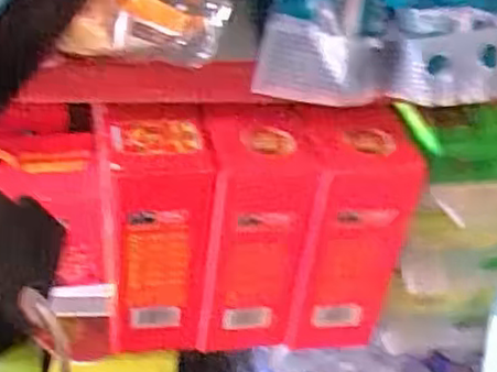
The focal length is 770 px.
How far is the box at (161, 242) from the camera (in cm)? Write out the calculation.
Edges: (151, 103), (170, 349)
True size ≈ 26.3 cm
Size in pixels = √((170 − 151)² + (349 − 103)²) = 247 px
Depth = focal length × true size / size in pixels = 770 × 26.3 / 247 = 82.0 cm
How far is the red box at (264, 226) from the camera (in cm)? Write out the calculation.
Edges: (261, 104), (254, 346)
True size ≈ 26.0 cm
Size in pixels = √((261 − 254)² + (346 − 104)²) = 242 px
Depth = focal length × true size / size in pixels = 770 × 26.0 / 242 = 82.7 cm
